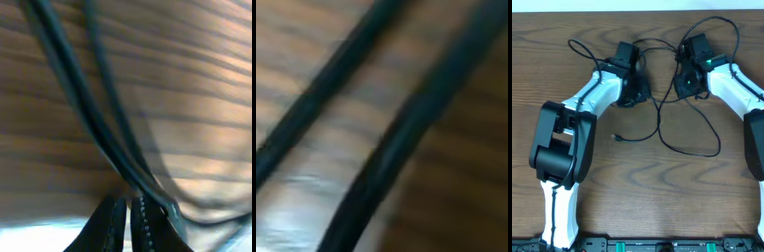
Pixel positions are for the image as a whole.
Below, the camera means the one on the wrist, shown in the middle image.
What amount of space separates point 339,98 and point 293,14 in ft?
0.060

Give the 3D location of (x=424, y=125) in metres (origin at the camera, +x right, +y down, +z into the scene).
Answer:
(0.008, 0.000, 0.105)

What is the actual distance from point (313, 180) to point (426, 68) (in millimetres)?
31

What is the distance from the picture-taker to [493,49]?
0.339 ft

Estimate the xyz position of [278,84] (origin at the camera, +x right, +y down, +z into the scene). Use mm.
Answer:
(-20, -8, 108)

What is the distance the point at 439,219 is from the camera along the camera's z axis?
10.5cm

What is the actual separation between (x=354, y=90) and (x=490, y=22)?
2.8 centimetres

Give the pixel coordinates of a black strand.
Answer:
[391, 150]

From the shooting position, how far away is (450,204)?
105 mm

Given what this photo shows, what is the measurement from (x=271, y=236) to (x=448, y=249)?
0.116ft

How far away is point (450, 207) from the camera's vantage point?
0.105m

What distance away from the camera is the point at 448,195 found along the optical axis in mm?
105

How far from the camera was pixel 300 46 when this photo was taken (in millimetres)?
107

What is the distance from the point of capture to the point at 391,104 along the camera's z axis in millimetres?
106

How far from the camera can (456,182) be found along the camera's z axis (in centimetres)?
10.4
